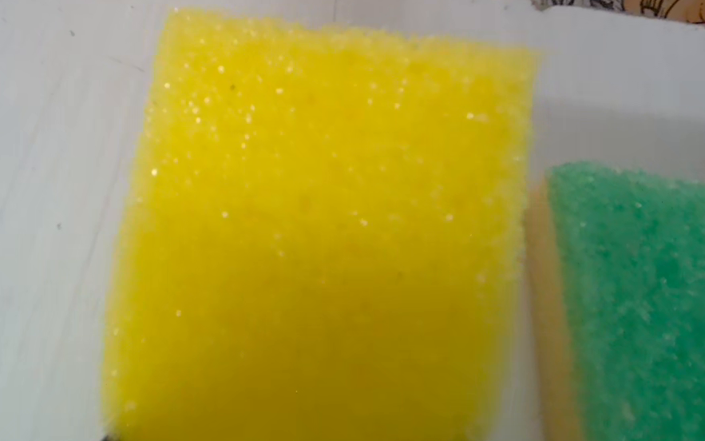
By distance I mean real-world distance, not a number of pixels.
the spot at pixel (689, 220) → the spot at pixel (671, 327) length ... 3 centimeters
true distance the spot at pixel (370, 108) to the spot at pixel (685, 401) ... 8 centimeters
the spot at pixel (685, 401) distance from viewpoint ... 12 centimeters
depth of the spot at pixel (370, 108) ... 9 centimeters
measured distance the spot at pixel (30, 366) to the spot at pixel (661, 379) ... 13 centimeters
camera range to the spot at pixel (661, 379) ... 12 centimeters
